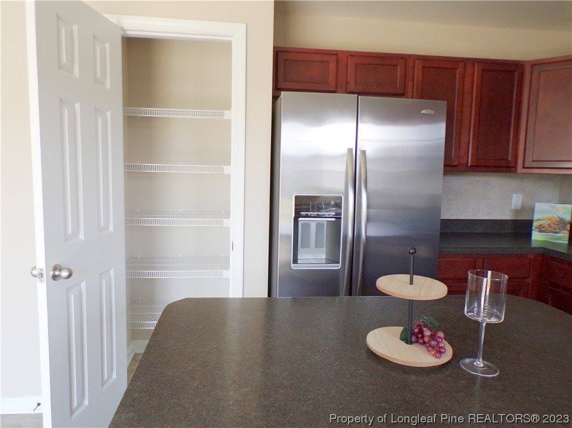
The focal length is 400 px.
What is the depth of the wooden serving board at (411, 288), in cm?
93.3
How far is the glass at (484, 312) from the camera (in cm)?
84.9
